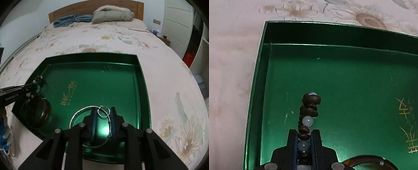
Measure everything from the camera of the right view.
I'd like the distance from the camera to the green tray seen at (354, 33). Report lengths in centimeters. 18.8 cm.
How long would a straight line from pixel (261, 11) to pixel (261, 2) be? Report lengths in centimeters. 3.0 cm.
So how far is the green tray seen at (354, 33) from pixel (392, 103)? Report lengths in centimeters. 9.1 cm.
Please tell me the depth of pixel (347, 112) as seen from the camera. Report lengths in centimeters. 14.9 cm.
